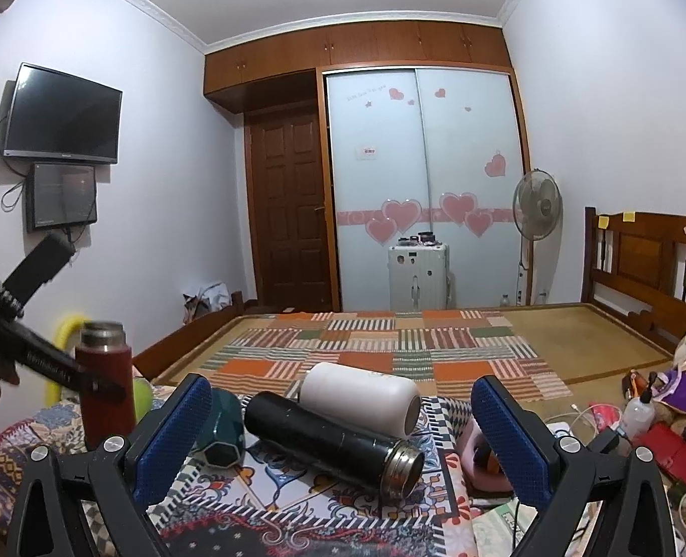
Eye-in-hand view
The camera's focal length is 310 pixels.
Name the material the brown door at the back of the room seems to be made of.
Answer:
Dark brown wood
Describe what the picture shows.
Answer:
A bedroom with a patchwork mat on a bed, a wardrobe decorated with hearts, a fan, a wall-mounted screen, and several bottles lying or standing in front of black gripper jaws.
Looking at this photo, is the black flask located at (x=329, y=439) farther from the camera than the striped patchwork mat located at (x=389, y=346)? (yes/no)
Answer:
no
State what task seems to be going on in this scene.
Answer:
Robot grippers seem to be handling bottles and flasks set out on a patterned cloth.
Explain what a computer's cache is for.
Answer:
A cache keeps frequently used data close at hand so that it can be accessed faster.
